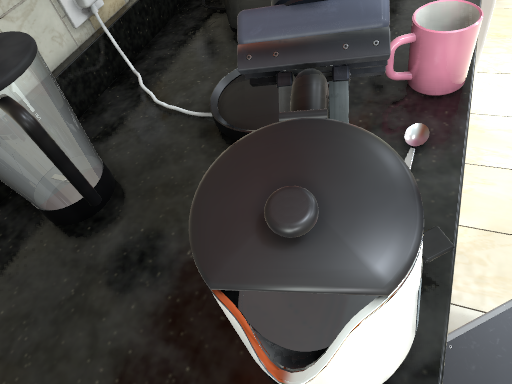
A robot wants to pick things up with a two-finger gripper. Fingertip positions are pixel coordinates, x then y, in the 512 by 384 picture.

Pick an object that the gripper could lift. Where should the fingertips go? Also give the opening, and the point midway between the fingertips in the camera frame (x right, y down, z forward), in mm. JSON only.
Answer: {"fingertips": [[247, 235], [342, 209]], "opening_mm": 46, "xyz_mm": [18, 14, 178]}

